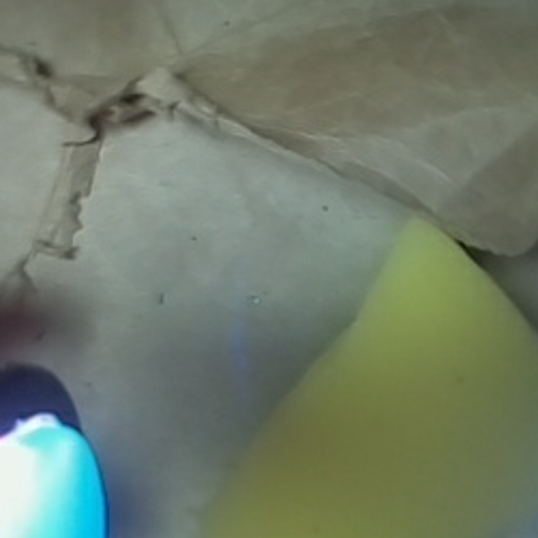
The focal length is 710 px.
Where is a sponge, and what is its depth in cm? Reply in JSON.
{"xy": [393, 464], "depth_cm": 9.5}
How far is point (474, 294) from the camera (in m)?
0.099
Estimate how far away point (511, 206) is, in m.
0.117
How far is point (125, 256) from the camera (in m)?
0.125
